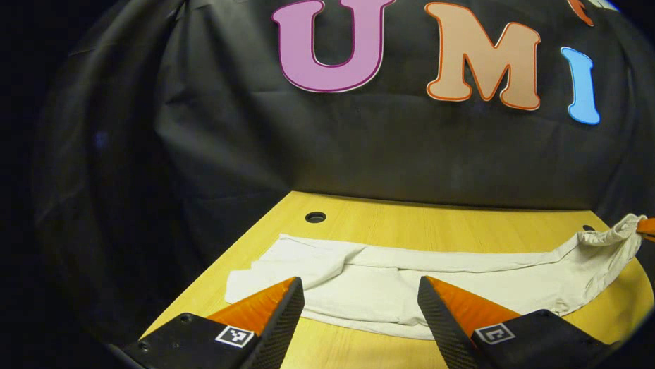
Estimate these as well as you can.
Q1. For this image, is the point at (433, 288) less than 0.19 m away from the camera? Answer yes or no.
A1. Yes.

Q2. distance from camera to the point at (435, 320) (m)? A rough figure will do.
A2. ~0.09 m.

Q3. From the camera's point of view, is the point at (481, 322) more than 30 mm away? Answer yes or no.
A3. Yes.

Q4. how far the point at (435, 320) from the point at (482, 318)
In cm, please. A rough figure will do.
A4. ~3 cm.

